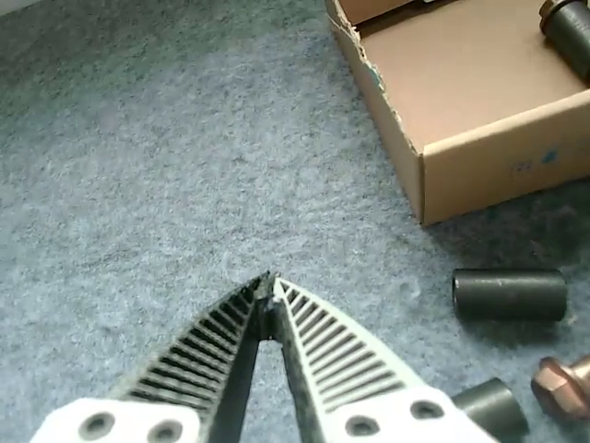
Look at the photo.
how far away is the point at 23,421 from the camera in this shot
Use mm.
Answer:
189
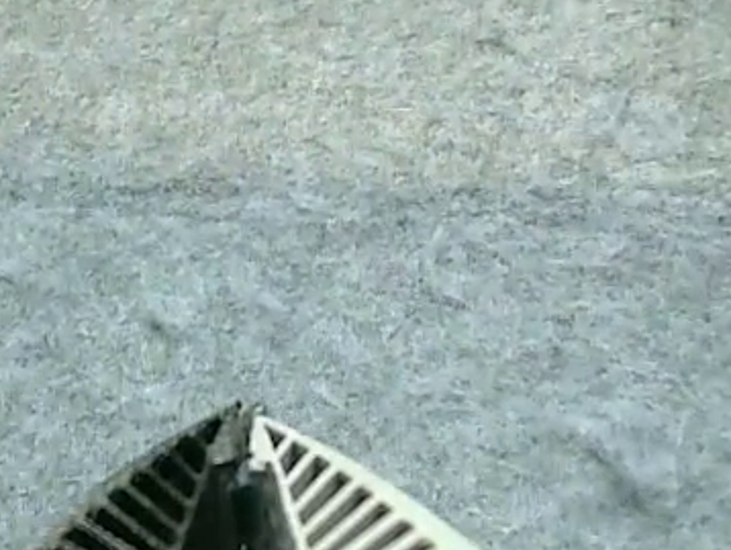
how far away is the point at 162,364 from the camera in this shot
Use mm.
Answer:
206
